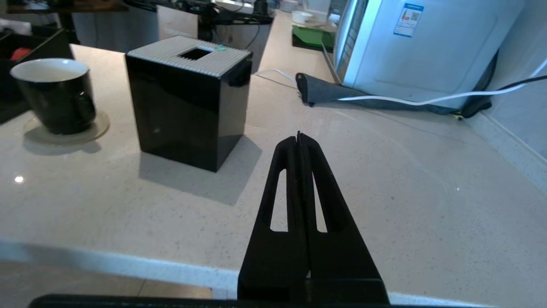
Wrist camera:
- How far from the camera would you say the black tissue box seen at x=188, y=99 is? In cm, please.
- The black tissue box seen at x=188, y=99 sits about 35.3 cm away.
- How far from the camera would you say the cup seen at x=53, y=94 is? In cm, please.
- The cup seen at x=53, y=94 sits about 37.9 cm away.
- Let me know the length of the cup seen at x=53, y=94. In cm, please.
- That's around 12.0 cm.
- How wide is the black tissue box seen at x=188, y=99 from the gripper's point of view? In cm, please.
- 16.9 cm wide.
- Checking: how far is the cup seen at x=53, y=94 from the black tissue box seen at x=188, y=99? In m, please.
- Close to 0.199 m.
